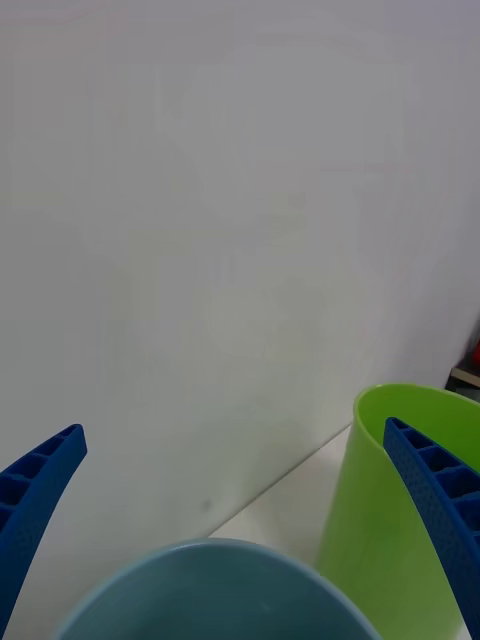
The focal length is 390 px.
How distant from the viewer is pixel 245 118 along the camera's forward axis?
291mm

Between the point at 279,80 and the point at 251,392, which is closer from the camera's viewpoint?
the point at 279,80

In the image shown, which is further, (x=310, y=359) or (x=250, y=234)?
(x=310, y=359)

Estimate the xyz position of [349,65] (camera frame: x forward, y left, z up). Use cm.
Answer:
(35.2, -10.0, 23.2)

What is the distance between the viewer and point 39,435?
0.260 metres

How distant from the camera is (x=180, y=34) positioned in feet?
0.768

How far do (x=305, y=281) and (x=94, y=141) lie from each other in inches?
10.15

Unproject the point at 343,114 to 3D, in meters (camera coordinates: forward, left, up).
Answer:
(0.370, -0.100, 0.197)

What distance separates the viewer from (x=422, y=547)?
316 mm

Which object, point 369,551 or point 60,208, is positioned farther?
point 369,551

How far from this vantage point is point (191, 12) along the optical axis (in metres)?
0.234

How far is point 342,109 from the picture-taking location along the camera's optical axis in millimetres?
367

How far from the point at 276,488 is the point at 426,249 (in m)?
0.443

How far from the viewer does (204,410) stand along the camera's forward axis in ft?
1.224

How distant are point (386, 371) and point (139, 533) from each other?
508 millimetres

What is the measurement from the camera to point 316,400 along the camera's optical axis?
542mm

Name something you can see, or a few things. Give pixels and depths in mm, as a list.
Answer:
- lime green bin [391,500]: 321 mm
- light blue bin [200,590]: 225 mm

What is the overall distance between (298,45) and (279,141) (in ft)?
0.231
